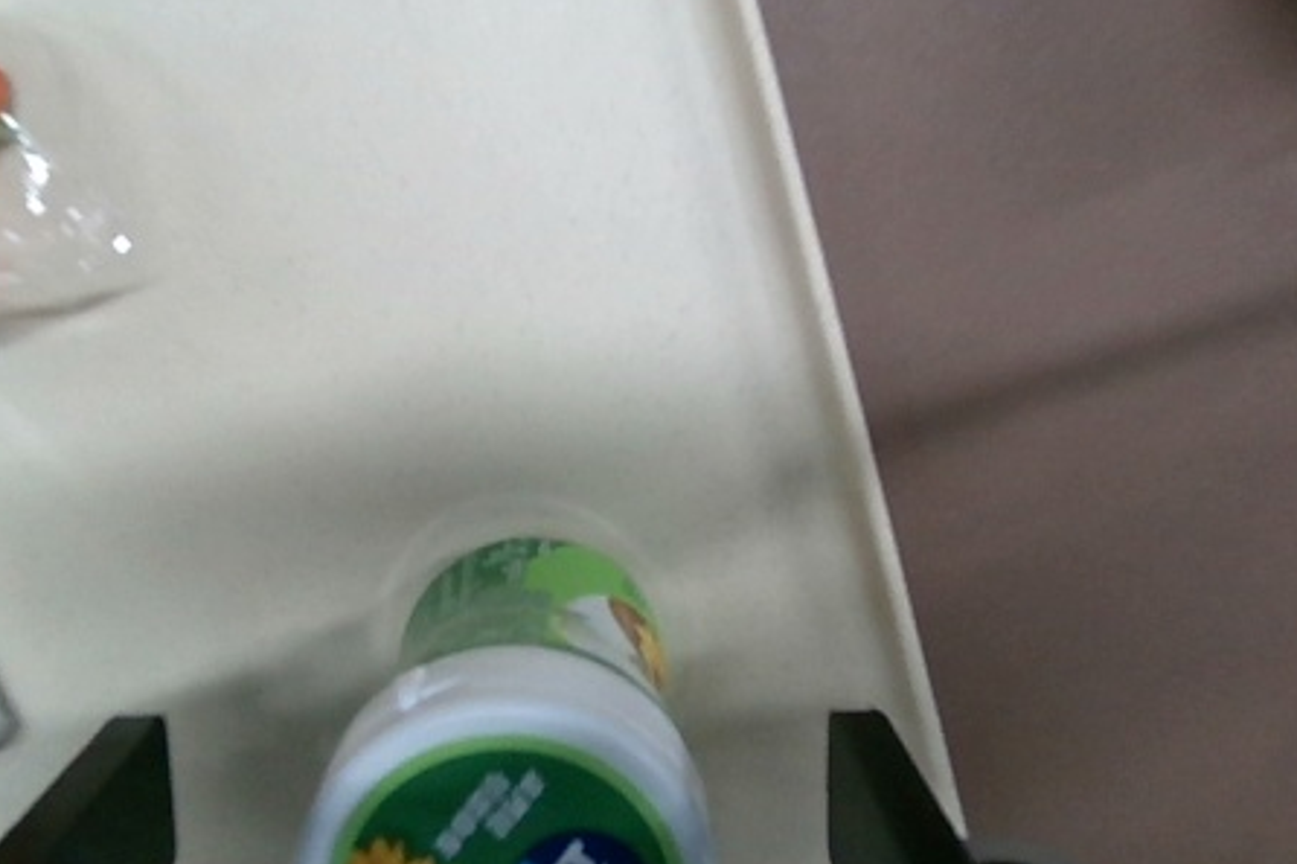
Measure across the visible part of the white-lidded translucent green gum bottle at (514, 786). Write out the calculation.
Real size ≈ 4.7 cm
Edges: (324, 786), (699, 786)
Size in pixels = 699 - 324 = 375 px
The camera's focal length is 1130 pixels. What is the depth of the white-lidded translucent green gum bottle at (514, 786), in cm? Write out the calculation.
Depth = focal length * real size / size in pixels = 1130 * 4.7 / 375 = 14.2 cm
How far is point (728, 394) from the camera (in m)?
0.216
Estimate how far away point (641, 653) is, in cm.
18.7
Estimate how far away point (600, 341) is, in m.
0.216
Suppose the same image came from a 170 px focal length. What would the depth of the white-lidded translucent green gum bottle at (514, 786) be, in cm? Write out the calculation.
Depth = focal length * real size / size in pixels = 170 * 4.7 / 375 = 2.1 cm
